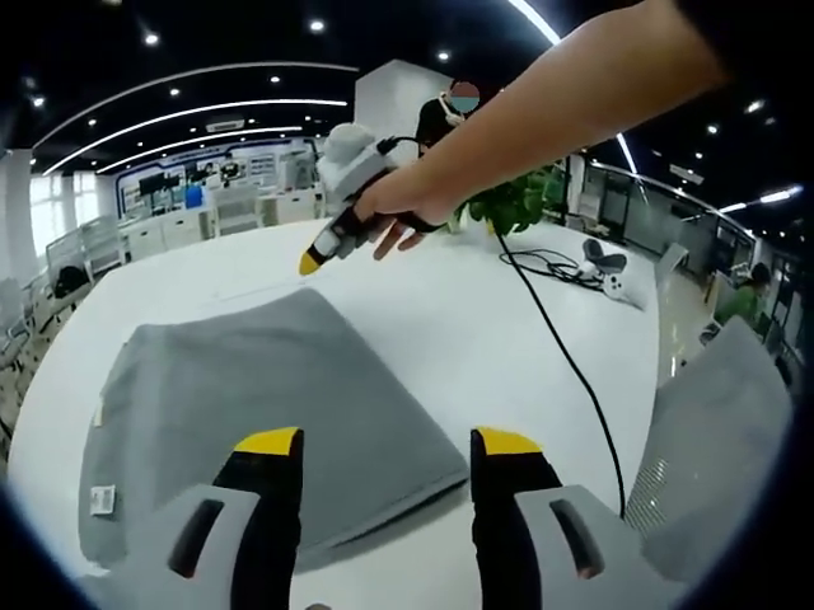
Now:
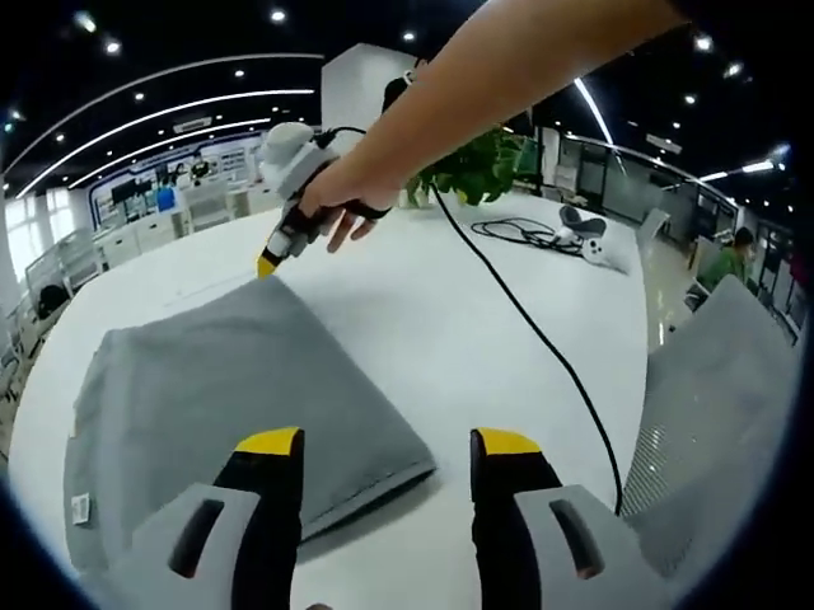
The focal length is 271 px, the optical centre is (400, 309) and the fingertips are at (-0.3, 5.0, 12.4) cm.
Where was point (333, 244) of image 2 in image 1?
[380, 252]
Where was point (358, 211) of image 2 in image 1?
[409, 222]
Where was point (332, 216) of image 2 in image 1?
[382, 224]
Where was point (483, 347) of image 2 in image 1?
[513, 370]
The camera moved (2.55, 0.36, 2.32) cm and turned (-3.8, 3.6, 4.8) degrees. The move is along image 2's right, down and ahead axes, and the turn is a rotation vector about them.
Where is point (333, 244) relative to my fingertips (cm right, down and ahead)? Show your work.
Match in image 1: (380, 252)
Lens distortion: too large to triangulate
Depth by eye: about 33.2 cm
Right of the camera: about -8.5 cm
Down from the camera: about -8.3 cm
Offset = (right, down, depth) - fingertips = (-8.5, -8.3, 33.2) - (-0.3, 5.0, 12.4) = (-8.2, -13.3, 20.8) cm
Would closing now pinch that exact spot? no
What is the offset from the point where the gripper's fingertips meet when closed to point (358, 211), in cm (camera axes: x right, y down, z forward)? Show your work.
Match in image 1: (409, 222)
Lens distortion: too large to triangulate
Depth by eye: about 28.5 cm
Right of the camera: about -4.7 cm
Down from the camera: about -10.9 cm
Offset = (right, down, depth) - fingertips = (-4.7, -10.9, 28.5) - (-0.3, 5.0, 12.4) = (-4.4, -15.9, 16.1) cm
Would closing now pinch that exact spot? no
